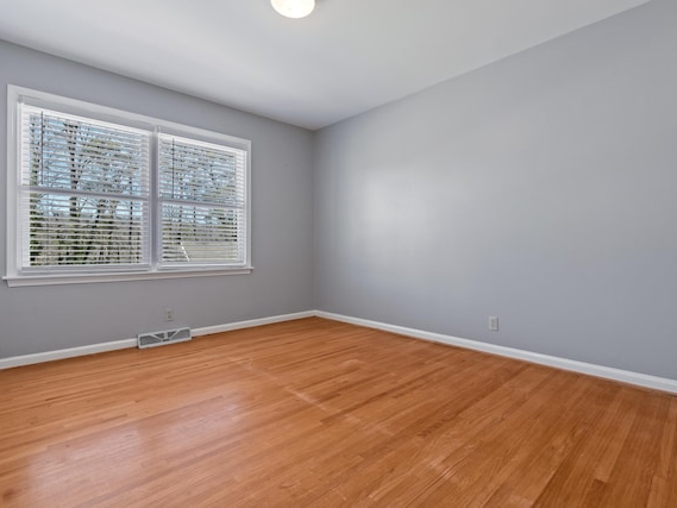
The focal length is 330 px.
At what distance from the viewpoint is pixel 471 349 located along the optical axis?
3.27 m

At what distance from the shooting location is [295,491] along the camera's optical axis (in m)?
1.34

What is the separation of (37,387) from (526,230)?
4044 mm

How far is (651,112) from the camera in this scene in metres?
2.35

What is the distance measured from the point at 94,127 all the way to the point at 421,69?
3.21 metres

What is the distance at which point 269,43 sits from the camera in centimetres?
282

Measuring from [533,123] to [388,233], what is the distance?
183cm

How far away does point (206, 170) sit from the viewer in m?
3.94

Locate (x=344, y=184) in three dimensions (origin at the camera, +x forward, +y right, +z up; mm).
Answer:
(4594, 84, 953)

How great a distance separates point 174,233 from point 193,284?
0.61 metres

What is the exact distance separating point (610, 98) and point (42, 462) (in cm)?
415

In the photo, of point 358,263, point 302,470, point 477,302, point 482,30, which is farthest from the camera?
point 358,263

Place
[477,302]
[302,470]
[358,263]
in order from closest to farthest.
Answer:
[302,470]
[477,302]
[358,263]

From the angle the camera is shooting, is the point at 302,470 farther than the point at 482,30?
No

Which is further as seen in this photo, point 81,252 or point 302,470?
point 81,252

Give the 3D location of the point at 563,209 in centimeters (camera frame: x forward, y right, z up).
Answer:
(274, 186, 36)

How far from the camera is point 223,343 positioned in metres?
3.53

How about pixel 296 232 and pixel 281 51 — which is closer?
pixel 281 51

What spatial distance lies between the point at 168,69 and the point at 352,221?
8.57 ft

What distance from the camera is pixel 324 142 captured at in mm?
4876

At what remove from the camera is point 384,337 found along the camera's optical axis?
3770mm

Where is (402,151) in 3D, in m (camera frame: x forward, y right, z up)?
(3.90, 0.75, 1.20)

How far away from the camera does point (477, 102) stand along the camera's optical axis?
3265 millimetres
